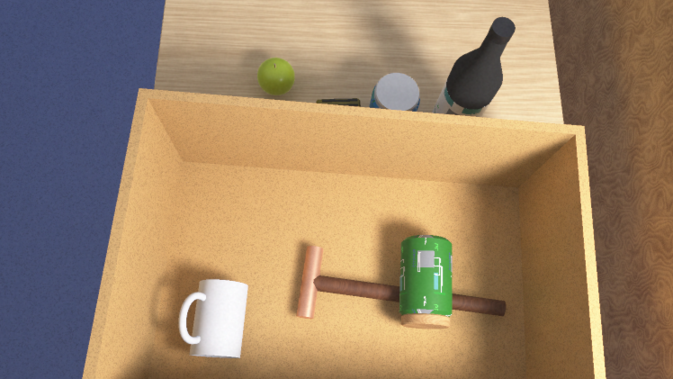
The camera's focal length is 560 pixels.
the point at x=498, y=40 depth estimate: 71 cm
the point at x=237, y=301 z-depth: 81 cm
the mug seen at x=216, y=319 range from camera: 79 cm
closest to lens, the point at x=590, y=158 or the jar seen at x=426, y=282: the jar seen at x=426, y=282
camera depth of the bottle seen at x=476, y=75: 78 cm
